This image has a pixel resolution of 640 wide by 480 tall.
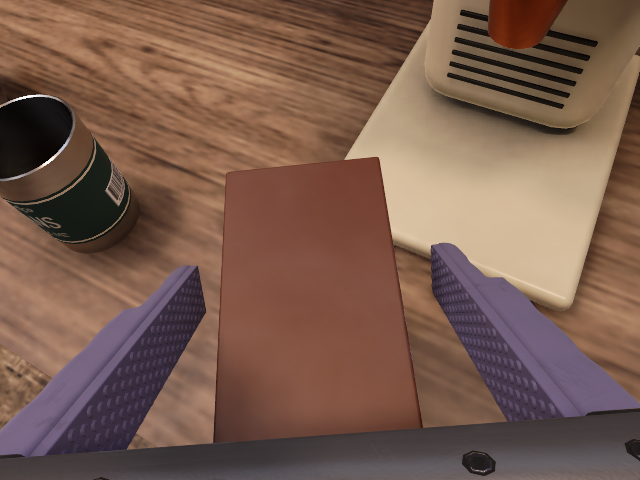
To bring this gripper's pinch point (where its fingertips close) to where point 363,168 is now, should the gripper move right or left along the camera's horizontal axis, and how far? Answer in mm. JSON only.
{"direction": "right", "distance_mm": 21}

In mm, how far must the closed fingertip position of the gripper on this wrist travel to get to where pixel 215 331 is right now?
188

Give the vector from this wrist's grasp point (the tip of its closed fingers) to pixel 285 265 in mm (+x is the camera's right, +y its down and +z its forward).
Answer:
(-12, -8, -30)

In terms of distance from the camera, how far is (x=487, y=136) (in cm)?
41.4

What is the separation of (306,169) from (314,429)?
10.8 cm

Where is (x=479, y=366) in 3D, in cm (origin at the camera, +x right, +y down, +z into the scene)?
(5.1, 4.1, 14.3)

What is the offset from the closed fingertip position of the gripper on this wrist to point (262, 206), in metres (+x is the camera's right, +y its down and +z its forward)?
(-0.023, -0.032, -0.016)

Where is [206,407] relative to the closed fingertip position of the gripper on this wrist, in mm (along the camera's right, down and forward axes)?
(-84, 109, 130)

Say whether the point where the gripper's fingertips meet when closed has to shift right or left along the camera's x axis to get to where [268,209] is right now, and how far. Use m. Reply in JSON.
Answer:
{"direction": "left", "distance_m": 0.020}

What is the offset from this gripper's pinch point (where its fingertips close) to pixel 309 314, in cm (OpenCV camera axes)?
(-0.2, 1.0, -4.1)

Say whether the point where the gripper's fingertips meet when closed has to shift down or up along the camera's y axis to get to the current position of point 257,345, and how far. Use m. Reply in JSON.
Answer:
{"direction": "down", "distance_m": 0.020}

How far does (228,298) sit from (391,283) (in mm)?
63

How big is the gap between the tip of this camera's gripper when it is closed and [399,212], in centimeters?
19.3

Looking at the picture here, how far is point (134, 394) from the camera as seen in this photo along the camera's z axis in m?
0.13

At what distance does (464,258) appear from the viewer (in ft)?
0.59

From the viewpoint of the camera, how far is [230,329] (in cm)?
16.6

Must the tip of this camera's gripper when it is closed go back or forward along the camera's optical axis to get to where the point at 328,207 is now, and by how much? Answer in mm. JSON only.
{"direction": "back", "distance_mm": 19}

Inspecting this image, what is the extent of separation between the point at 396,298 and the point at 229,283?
0.07 m

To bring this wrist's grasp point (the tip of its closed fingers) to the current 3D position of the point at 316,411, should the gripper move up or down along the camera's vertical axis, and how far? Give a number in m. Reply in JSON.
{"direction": "down", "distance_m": 0.040}

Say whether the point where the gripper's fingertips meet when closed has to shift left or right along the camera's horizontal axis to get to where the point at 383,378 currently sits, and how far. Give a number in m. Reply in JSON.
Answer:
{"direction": "right", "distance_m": 0.024}
